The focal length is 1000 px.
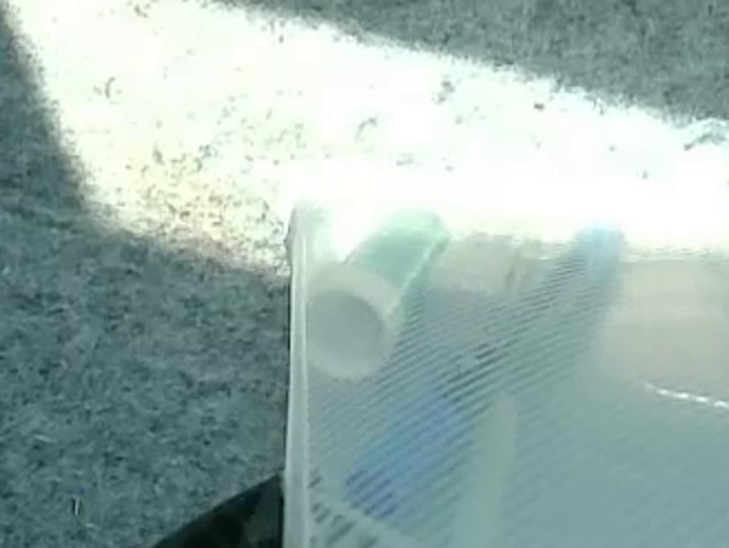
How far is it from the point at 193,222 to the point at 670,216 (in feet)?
0.430

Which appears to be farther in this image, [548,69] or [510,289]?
[548,69]

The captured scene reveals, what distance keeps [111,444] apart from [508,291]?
0.112m

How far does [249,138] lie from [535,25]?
0.087 m

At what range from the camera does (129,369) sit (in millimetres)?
267

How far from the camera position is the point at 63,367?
0.874 feet

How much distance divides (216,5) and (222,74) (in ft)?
0.066

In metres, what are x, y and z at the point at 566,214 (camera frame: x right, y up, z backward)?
(0.055, 0.016, -0.280)

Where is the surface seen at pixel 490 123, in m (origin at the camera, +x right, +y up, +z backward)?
(0.035, 0.042, -0.285)

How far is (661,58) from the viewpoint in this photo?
0.291 m

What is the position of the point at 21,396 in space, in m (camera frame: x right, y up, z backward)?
(-0.093, -0.033, -0.264)

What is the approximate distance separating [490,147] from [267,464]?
4.22 inches

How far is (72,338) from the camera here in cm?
26.8

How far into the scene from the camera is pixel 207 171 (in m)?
0.279

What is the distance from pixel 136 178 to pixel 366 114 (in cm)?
6.7

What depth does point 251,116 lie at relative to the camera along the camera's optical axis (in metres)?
0.283

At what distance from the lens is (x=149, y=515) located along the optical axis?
0.259 meters

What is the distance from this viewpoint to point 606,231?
0.913 ft

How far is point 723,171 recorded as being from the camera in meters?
0.285
